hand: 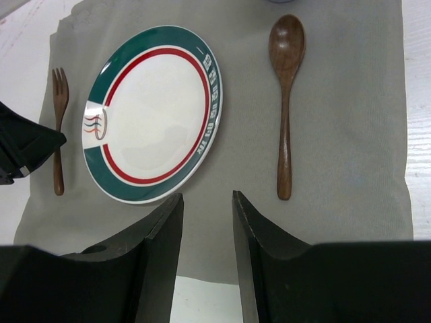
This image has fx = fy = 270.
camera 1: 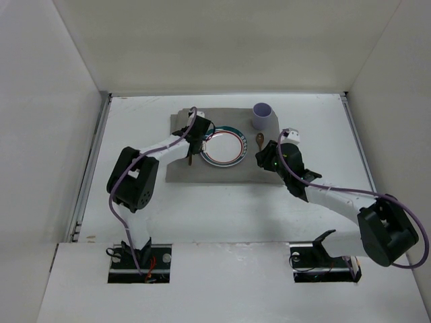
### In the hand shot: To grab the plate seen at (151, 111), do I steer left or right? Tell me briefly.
Relative to the gripper, the plate seen at (151, 111) is on the left.

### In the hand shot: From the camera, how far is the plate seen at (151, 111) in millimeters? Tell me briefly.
The depth of the plate seen at (151, 111) is 309 mm.

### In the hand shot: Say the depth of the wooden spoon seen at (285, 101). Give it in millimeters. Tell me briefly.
The wooden spoon seen at (285, 101) has a depth from the camera of 232 mm.

